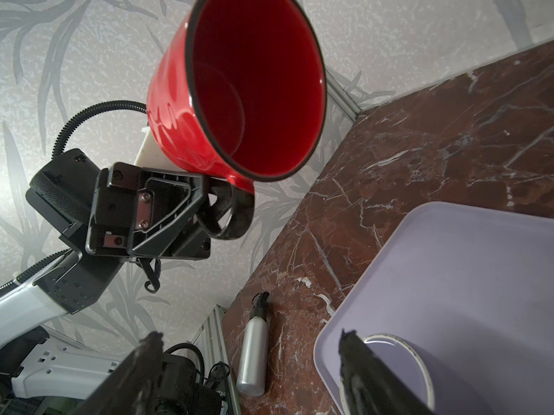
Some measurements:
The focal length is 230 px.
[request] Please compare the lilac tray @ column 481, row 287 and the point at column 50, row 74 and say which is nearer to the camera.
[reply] lilac tray @ column 481, row 287
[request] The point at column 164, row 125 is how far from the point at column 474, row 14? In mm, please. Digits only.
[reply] 568
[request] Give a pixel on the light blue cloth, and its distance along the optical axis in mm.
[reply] no light blue cloth in this image
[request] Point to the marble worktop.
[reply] column 445, row 144
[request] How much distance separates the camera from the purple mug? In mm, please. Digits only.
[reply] 178
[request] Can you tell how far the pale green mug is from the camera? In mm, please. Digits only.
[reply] not in view
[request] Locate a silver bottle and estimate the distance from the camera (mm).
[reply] column 251, row 355, 403 mm
